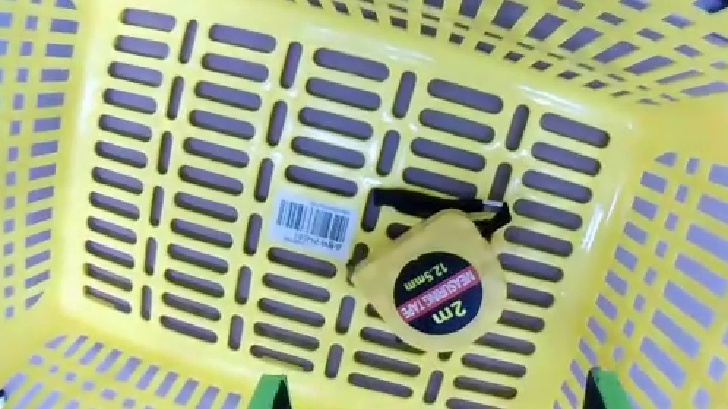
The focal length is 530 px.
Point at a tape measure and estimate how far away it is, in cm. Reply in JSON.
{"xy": [434, 287], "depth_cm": 23.2}
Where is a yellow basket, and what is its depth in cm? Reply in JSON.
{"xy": [203, 38], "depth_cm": 22.5}
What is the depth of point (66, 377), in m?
0.216
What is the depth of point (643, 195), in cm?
22.7
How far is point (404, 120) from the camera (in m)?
0.236
